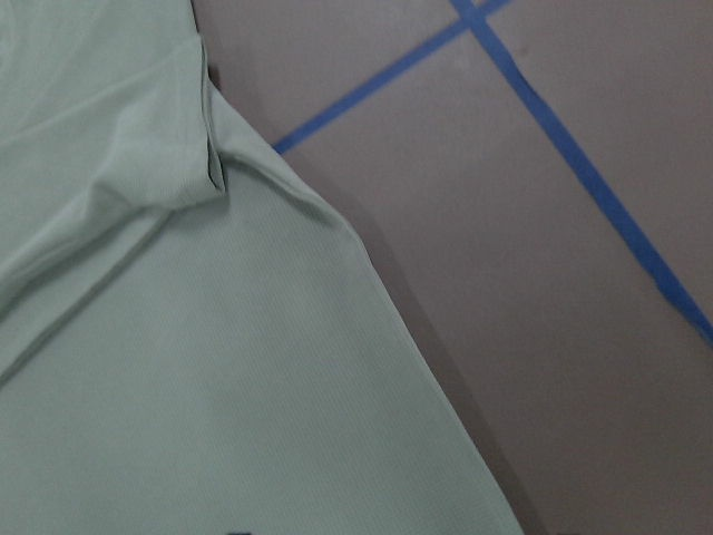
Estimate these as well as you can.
Looking through the camera, the point at [343, 505] is about 0.274 m away.
The segment joining the point at [471, 401] and the point at [331, 74] has a length of 0.215 m.
The z-distance from the camera to the point at [222, 354] is 0.314 m.
